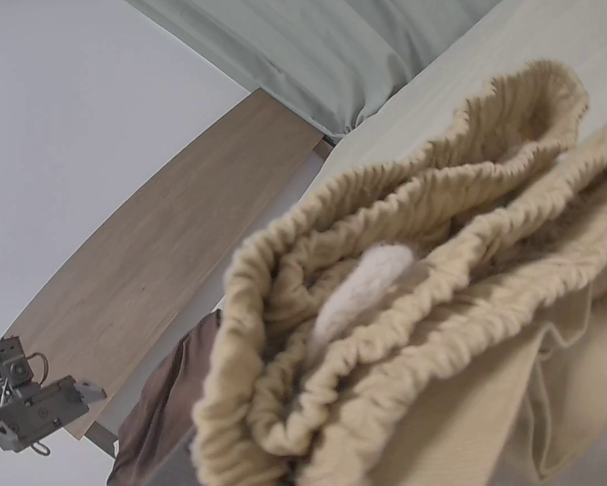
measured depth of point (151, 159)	41 inches
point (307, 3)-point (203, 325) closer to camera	Point (203, 325)
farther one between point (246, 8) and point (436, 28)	Point (246, 8)
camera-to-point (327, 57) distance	39 inches
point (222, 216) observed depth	41 inches
